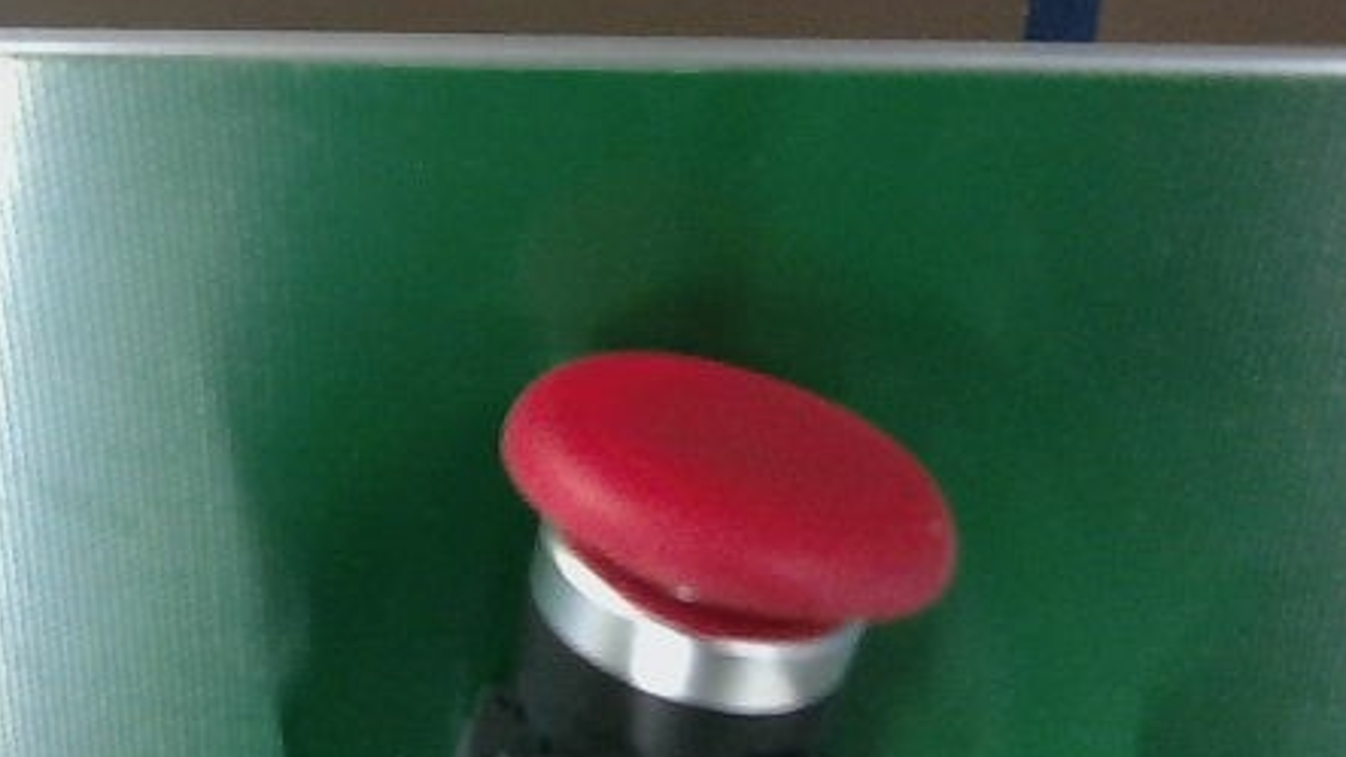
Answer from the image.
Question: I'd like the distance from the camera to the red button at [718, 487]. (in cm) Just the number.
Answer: 12.1

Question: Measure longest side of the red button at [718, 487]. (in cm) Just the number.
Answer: 4.1

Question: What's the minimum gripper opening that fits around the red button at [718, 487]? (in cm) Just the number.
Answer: 2.4

